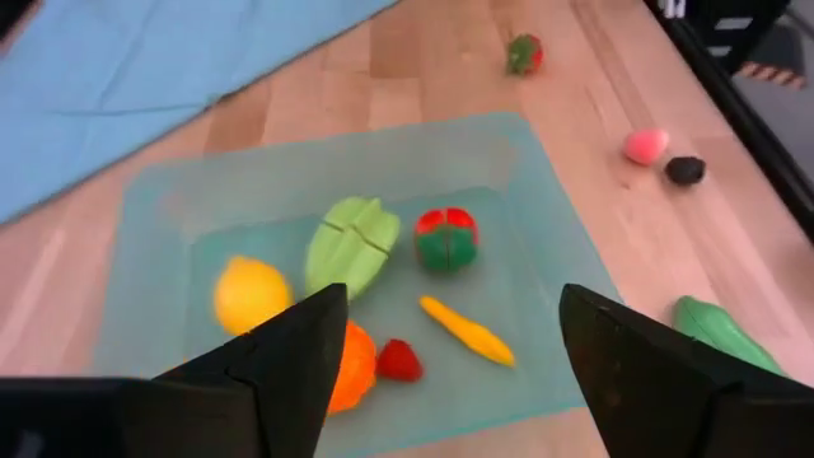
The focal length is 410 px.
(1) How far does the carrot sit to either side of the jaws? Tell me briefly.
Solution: 2.4 cm to the right or so.
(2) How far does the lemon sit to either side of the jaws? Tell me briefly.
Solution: 9.9 cm to the left or so.
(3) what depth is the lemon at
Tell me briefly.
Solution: About 22.7 cm.
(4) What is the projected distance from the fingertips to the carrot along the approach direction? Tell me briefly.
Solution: Around 11.8 cm to go.
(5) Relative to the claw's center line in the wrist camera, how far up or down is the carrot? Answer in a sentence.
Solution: Moving 8.6 cm down aligns it.
